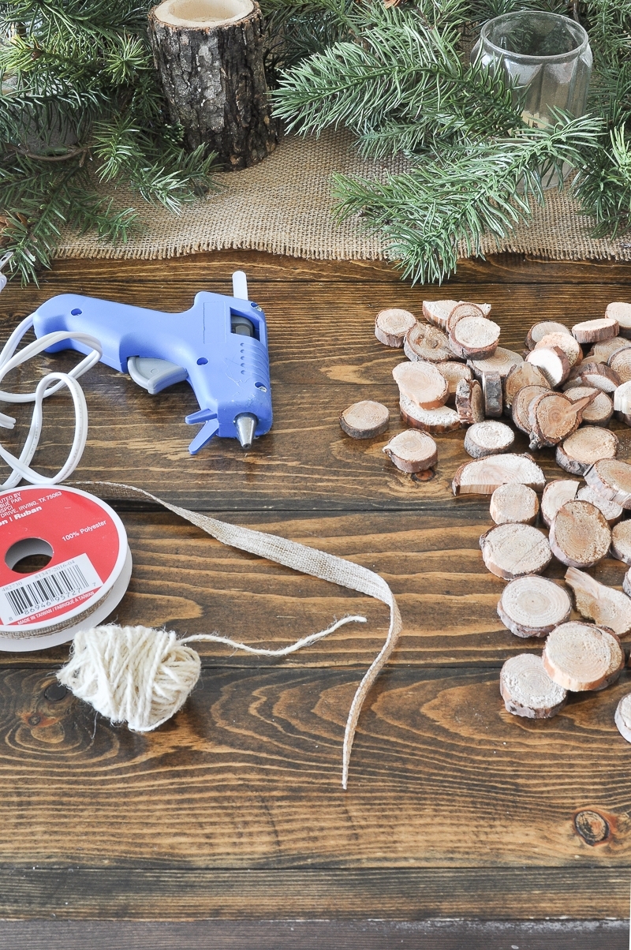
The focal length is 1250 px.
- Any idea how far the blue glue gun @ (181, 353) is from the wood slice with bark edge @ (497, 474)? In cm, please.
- 17.0 centimetres
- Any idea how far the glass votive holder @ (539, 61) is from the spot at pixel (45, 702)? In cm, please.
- 43.1 centimetres
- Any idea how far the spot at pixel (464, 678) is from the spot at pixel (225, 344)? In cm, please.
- 21.0 centimetres
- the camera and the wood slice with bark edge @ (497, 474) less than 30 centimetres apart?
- no
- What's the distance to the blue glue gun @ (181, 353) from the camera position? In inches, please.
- 24.7 inches
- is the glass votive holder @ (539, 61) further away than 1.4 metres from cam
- no
